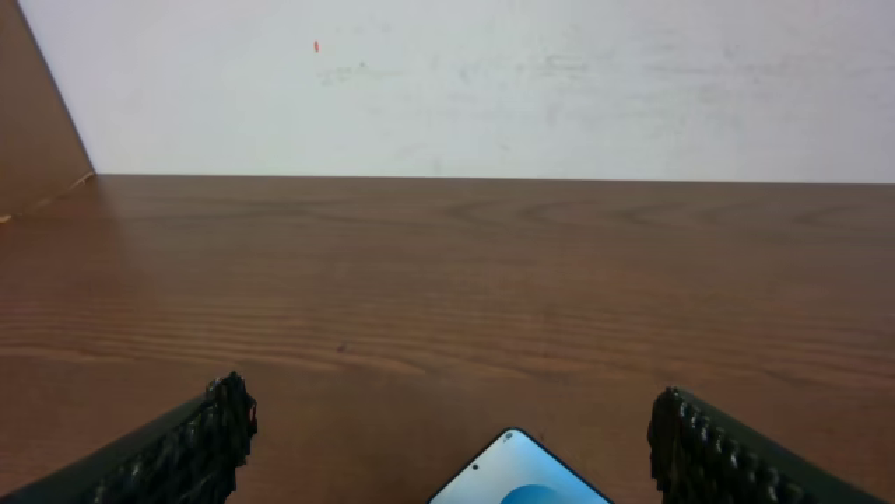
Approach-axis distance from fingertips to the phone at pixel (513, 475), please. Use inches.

3.8 inches along the approach axis.

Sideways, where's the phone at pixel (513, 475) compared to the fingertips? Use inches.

About 1.4 inches to the right, I think.

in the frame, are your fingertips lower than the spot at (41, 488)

No.

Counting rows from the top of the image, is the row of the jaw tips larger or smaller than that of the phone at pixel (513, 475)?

The row number is smaller for the jaw tips.

